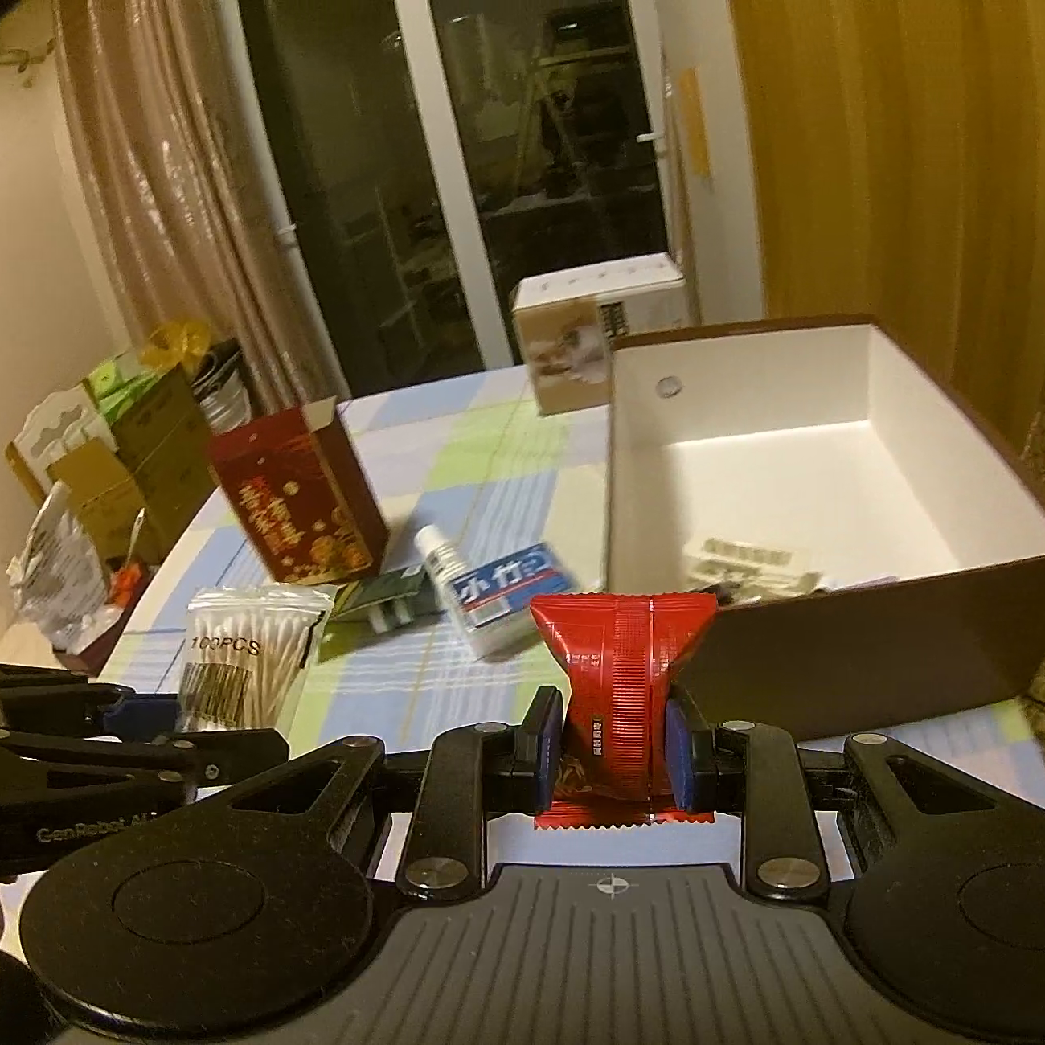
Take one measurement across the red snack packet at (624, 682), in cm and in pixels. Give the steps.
Actual size ≈ 5.7 cm
Edge pixels: (623, 596), (627, 824)
Apparent size = √((627 − 623)² + (824 − 596)²) = 228 px
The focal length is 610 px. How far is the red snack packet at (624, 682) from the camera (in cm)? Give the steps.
Depth = focal length × actual size ÷ apparent size = 610 × 5.7 ÷ 228 = 15.2 cm
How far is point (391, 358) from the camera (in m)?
1.984
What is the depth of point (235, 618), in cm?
21.4
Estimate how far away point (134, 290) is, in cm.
139.4
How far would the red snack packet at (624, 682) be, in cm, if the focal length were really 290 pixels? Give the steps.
Depth = focal length × actual size ÷ apparent size = 290 × 5.7 ÷ 228 = 7.2 cm
